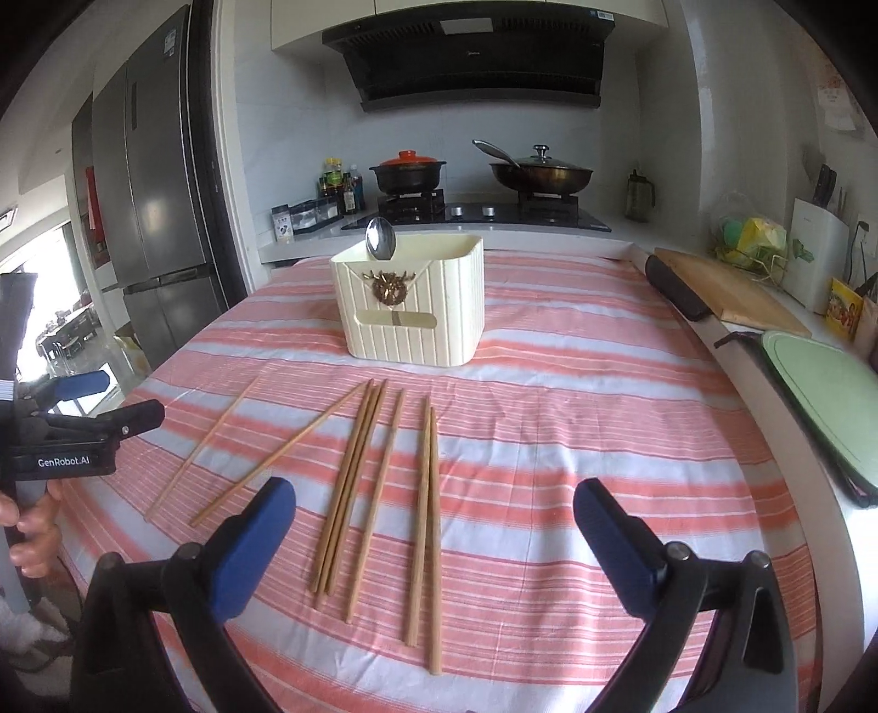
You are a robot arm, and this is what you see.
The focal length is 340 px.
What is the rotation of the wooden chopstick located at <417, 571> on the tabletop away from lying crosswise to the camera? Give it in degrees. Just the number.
89
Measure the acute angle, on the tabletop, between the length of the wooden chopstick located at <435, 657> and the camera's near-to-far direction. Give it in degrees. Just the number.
1
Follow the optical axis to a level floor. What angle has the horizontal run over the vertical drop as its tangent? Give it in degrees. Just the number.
57
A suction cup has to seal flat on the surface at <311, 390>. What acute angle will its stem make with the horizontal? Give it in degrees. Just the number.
90
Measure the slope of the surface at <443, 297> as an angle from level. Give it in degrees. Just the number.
89
